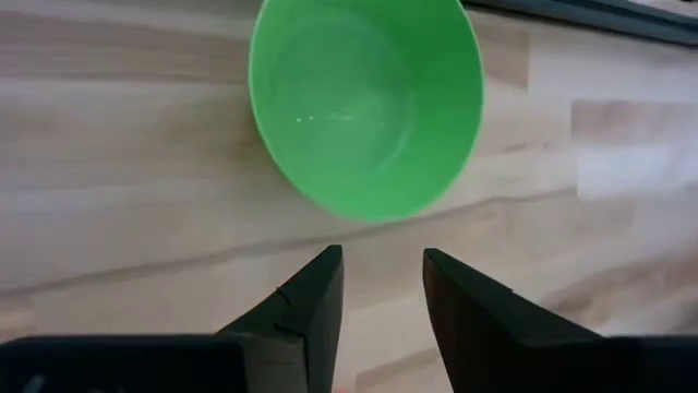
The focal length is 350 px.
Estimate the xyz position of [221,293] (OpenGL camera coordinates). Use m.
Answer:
(-0.069, -0.049, -0.187)

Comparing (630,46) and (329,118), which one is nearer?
(329,118)

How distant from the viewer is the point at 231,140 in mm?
178

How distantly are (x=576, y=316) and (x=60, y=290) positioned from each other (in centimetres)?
38.6

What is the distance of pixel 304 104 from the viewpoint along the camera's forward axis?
0.610 feet

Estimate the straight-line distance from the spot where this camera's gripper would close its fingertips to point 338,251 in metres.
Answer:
0.016

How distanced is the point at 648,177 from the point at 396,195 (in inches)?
12.82

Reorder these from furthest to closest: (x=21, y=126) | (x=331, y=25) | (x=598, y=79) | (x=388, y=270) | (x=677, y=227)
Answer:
(x=677, y=227) > (x=598, y=79) > (x=388, y=270) > (x=331, y=25) > (x=21, y=126)

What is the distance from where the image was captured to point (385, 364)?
9.57 inches

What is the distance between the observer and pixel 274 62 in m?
0.174

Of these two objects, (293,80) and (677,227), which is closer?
(293,80)

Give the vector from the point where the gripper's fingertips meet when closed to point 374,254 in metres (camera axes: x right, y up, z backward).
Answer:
(0.004, -0.016, -0.117)

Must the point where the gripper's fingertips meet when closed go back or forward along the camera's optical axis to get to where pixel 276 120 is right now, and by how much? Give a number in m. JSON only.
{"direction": "forward", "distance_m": 0.069}

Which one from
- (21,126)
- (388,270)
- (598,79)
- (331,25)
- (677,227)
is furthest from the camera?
(677,227)

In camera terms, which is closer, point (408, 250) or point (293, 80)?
point (293, 80)

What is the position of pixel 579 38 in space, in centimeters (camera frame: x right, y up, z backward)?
(18.6, 13.2, -28.5)

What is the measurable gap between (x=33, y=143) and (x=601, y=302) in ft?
1.455

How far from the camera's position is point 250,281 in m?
0.192

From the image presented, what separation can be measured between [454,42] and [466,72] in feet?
0.055

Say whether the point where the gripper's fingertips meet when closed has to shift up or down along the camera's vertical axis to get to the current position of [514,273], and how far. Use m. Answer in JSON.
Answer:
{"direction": "down", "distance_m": 0.040}

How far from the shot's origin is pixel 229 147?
0.179 metres

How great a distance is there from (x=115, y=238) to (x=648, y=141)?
0.453 meters

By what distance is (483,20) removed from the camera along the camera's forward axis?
0.785 ft

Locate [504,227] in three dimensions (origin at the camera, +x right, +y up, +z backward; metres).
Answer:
(0.118, -0.021, -0.272)

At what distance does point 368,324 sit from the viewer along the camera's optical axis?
0.233 m

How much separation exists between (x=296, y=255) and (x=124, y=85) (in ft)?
0.387

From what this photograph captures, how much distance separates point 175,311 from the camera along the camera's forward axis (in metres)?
0.177
